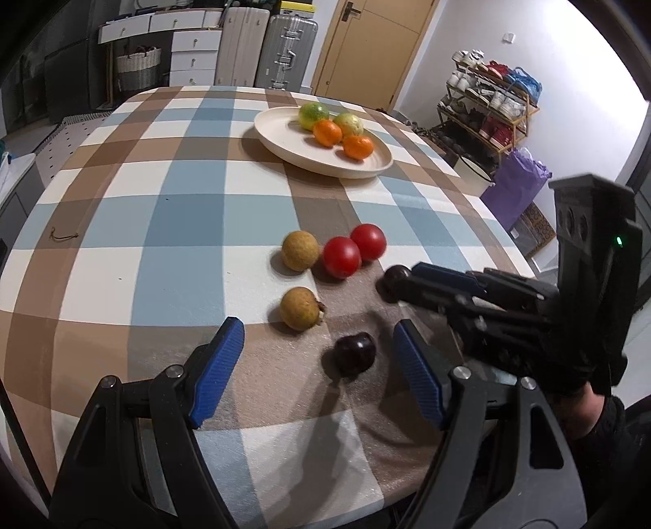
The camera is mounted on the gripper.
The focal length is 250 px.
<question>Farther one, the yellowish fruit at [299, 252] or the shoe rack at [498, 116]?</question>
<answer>the shoe rack</answer>
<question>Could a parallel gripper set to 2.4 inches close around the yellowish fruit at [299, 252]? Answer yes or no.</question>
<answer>yes</answer>
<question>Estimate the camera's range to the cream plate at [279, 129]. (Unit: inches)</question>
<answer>roughly 14.2 inches</answer>
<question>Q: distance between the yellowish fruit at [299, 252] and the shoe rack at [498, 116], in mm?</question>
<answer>roughly 1807 millimeters</answer>
